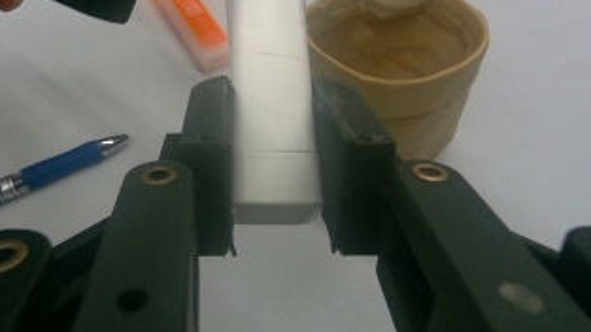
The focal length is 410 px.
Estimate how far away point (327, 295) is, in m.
0.169
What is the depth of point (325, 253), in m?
0.181
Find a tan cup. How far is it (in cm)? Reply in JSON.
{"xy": [406, 59], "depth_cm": 20.9}
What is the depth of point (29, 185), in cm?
20.1
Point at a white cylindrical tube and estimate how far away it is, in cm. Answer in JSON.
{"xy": [276, 166], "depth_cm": 8.0}
